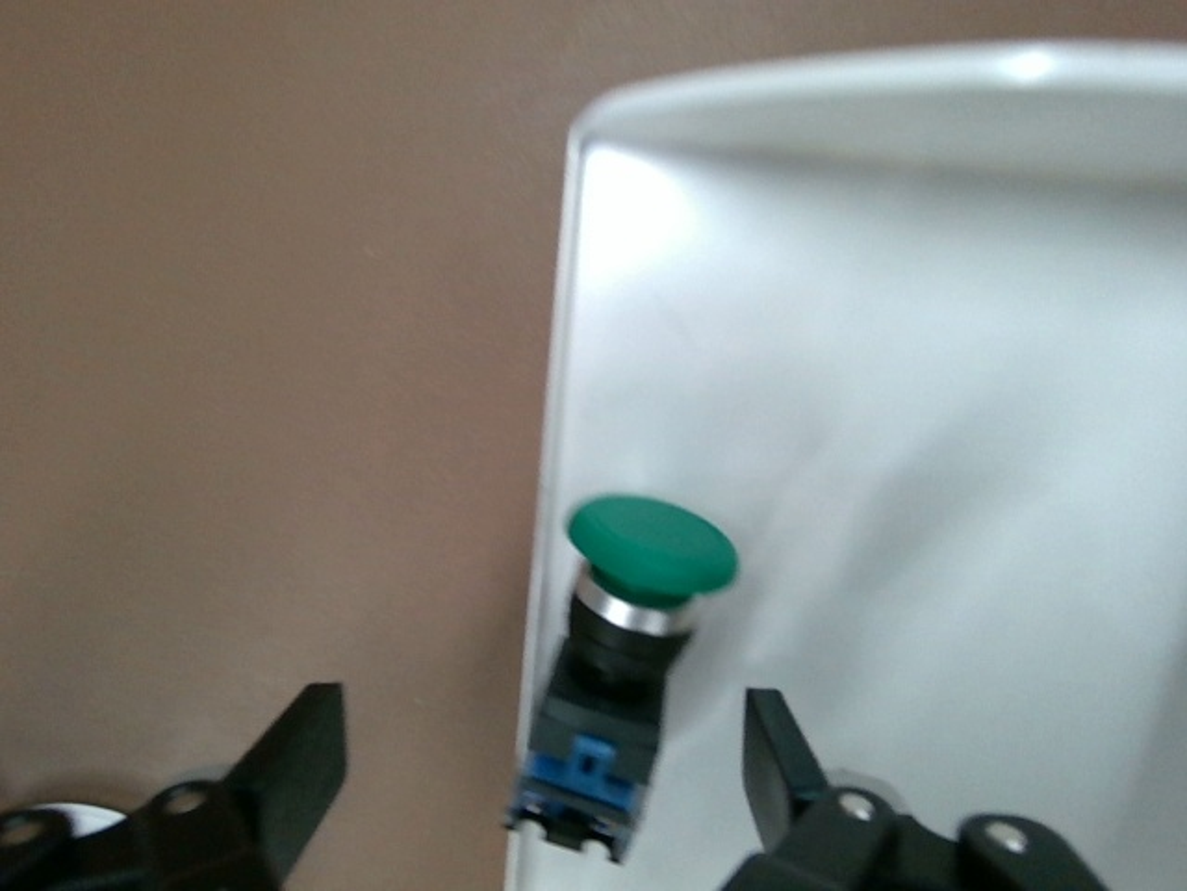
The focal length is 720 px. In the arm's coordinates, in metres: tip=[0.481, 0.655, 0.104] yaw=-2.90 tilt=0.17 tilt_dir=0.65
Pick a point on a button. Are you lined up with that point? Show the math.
Button: pixel (624, 648)
Going straight down, the gripper lands at: (558, 690)
Gap right in the image ~ 0.016 m
Gap up in the image ~ 0.010 m
Image right, in the arm's axes = (cos(yaw), sin(yaw)) = (cos(-2.90), sin(-2.90)) = (-0.971, -0.239)
Image up, in the arm's axes = (-sin(yaw), cos(yaw)) = (0.239, -0.971)
Move = gap right * image right + gap up * image up = 0.016 * (-0.971, -0.239) + 0.010 * (0.239, -0.971) = (-0.013, -0.014) m
Target = tip + move = (0.481, 0.655) + (-0.013, -0.014) = (0.468, 0.641) m
Distance to move = sqrt((-0.013)**2 + (-0.014)**2) = 0.019 m
Lined up (within 0.02 m)? 0.019 < 0.02, so yes
